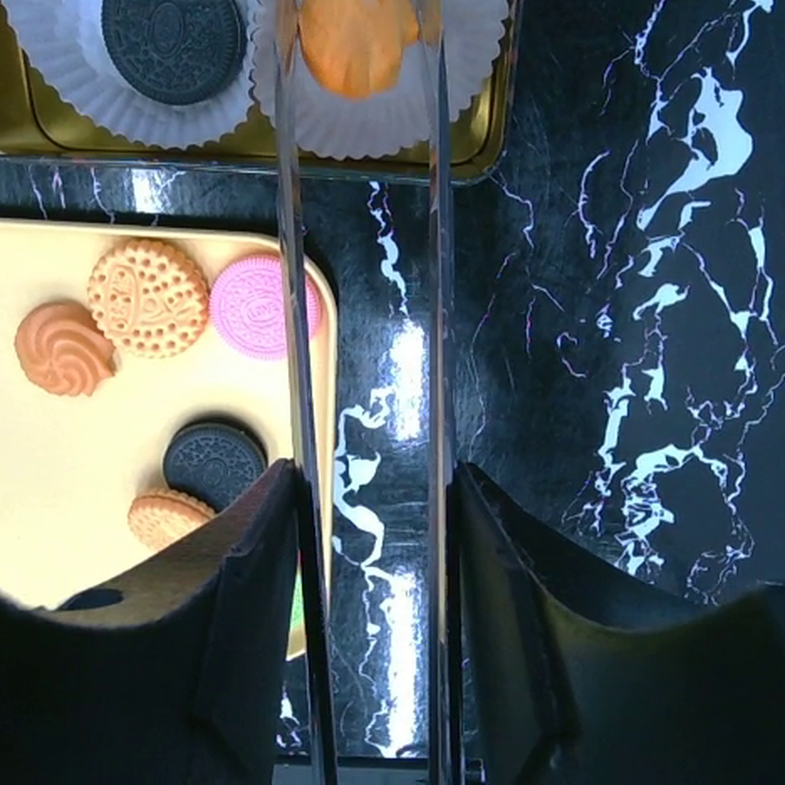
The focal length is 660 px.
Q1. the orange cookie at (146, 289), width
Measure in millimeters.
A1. 48 mm

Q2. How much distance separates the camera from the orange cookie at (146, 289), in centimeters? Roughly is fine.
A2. 26 cm

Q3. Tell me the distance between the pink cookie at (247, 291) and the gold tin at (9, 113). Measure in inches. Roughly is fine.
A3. 4 in

